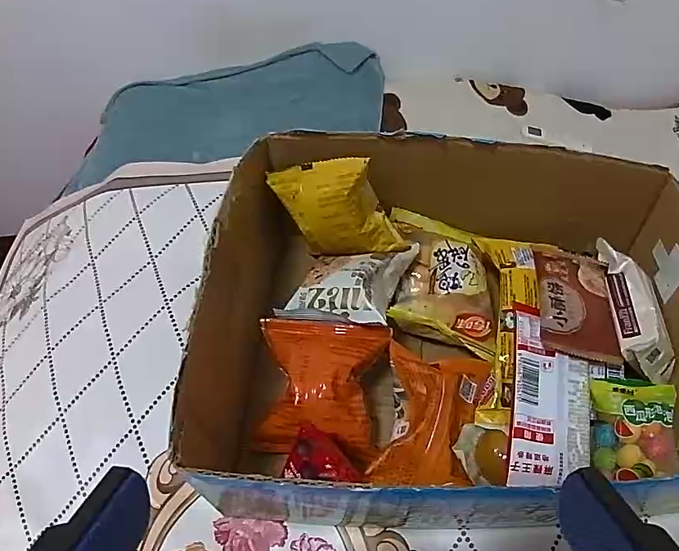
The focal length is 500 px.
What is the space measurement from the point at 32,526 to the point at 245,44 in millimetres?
1119

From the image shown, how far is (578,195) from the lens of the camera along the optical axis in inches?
14.39

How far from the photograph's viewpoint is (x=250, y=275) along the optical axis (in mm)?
343

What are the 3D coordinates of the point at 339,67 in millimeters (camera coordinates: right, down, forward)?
(-3, -475, 1079)

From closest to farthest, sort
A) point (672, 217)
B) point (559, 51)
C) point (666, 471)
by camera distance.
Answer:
point (666, 471), point (672, 217), point (559, 51)

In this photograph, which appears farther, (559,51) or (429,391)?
(559,51)

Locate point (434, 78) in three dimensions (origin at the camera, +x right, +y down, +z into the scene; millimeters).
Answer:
(217, -464, 1098)

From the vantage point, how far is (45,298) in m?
0.433

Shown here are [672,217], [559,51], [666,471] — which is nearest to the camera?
[666,471]

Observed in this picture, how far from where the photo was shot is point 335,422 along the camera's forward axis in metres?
0.294

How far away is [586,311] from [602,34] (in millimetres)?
958

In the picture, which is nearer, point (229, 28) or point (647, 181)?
point (647, 181)

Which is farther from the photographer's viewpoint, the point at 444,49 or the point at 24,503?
the point at 444,49

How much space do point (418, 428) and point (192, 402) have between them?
0.439 ft

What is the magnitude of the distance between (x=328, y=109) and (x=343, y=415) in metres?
0.887

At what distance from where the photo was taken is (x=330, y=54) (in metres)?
1.086

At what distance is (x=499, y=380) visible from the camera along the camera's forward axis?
31.1cm

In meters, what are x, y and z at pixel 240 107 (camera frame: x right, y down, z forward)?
(-0.229, -0.393, 1.114)

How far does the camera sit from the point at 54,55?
45.33 inches

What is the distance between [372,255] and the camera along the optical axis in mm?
369

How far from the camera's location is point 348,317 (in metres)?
0.332

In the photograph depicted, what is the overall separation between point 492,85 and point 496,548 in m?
1.041

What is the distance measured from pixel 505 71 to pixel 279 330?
3.292ft
